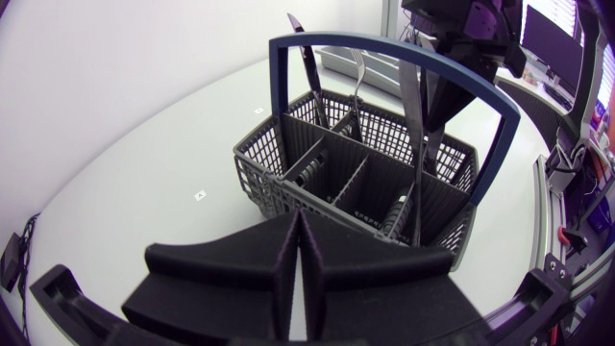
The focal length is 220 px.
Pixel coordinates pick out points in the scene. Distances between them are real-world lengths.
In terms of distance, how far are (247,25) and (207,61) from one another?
18.5 cm

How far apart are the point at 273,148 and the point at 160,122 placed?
40.5cm

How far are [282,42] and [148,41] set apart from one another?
0.503 metres

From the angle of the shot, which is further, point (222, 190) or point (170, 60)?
point (170, 60)

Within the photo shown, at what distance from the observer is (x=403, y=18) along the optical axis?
47.17 inches

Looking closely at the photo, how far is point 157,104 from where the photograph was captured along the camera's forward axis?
528 millimetres

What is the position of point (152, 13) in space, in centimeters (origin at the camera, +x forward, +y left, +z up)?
(38.2, 38.4, 37.6)

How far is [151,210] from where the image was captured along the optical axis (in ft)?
0.970

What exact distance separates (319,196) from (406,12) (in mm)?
1605

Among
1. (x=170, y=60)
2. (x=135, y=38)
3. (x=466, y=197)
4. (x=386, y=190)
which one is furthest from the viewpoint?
(x=170, y=60)

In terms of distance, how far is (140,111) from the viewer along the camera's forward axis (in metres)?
0.498

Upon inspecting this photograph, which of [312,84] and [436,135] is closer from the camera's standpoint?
[436,135]

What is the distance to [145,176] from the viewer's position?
35.3 cm

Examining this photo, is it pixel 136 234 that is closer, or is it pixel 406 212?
pixel 406 212

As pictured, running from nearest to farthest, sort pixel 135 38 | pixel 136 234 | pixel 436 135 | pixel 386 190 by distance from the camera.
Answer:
pixel 436 135
pixel 386 190
pixel 136 234
pixel 135 38

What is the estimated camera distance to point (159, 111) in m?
0.545

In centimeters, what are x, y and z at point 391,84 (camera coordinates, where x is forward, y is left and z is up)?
(45.6, -21.7, 17.0)

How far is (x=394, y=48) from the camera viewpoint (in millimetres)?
123

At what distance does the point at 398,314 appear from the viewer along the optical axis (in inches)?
1.17

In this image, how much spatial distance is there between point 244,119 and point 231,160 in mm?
122

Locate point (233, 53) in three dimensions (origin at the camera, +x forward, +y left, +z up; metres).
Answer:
(0.635, 0.214, 0.339)

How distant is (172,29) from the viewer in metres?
0.452

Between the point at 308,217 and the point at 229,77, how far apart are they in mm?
644
